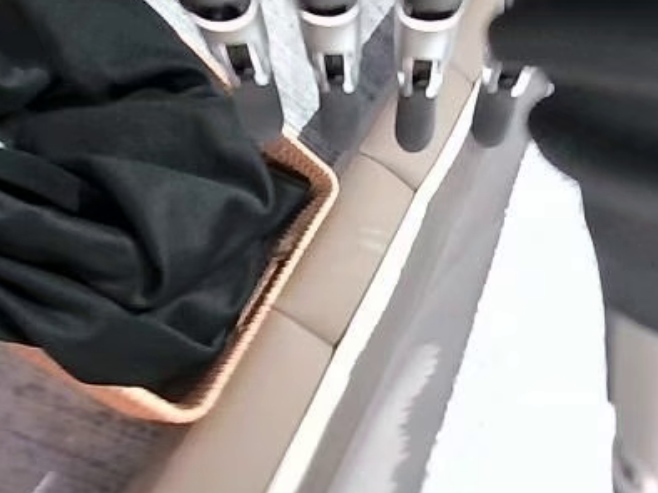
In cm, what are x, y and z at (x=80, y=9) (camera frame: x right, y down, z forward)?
(-20.2, -19.4, 48.7)

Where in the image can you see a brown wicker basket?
(288, 246)

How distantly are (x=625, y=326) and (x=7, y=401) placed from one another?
68.9 cm

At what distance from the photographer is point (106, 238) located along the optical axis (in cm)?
44.1

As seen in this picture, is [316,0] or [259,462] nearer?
[316,0]

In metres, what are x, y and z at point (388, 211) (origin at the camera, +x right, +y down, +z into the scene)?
(0.073, -0.043, 0.638)

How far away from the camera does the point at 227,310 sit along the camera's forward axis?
0.519 meters

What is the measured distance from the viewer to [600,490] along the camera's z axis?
385 millimetres

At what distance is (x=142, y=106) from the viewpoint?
482 mm

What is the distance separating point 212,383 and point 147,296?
0.105m

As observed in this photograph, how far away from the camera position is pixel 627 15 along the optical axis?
0.054m

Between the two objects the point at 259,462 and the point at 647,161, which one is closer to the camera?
the point at 647,161

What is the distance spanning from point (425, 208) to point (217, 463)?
1.241ft

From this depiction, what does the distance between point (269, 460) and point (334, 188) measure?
0.966 feet

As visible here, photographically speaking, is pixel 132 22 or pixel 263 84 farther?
pixel 132 22

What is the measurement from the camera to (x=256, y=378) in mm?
511

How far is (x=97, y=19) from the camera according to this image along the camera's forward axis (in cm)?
49.1

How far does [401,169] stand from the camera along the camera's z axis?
67.7 centimetres
